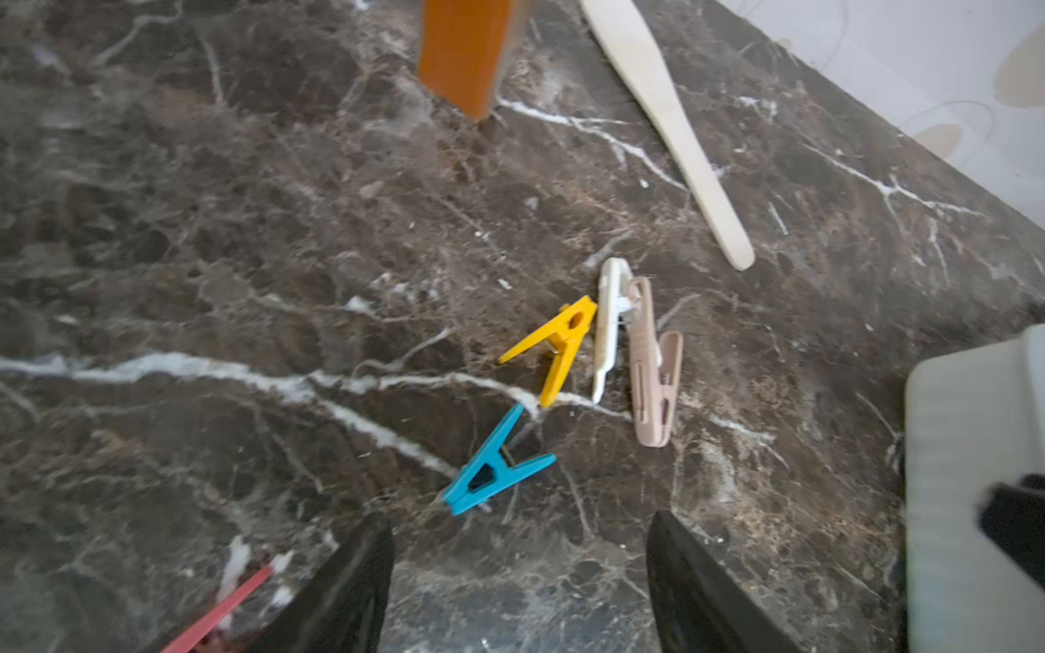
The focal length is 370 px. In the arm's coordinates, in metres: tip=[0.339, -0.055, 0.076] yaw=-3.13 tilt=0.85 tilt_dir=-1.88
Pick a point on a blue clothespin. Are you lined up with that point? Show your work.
Blue clothespin: at (497, 469)
Where the gripper would land if lowered straight down: (469, 504)
Error right in the picture ≈ 0.011 m
Error up in the picture ≈ 0.012 m
Picture right, in the arm's axes = (cos(yaw), sin(yaw)) = (cos(-3.13), sin(-3.13)) = (-1.000, -0.012)
Picture up, in the arm's axes = (-sin(yaw), cos(yaw)) = (0.012, -1.000)
Move = error right × picture right + error up × picture up = 0.011 × (-1.000, -0.012) + 0.012 × (0.012, -1.000) = (-0.011, -0.012) m
Goal = tip + move = (0.339, -0.055) + (-0.011, -0.012) = (0.328, -0.067) m
Length of the move = √((-0.011)² + (-0.012)²) = 0.016 m
Lined up (within 0.02 m)? 0.016 < 0.02, so yes
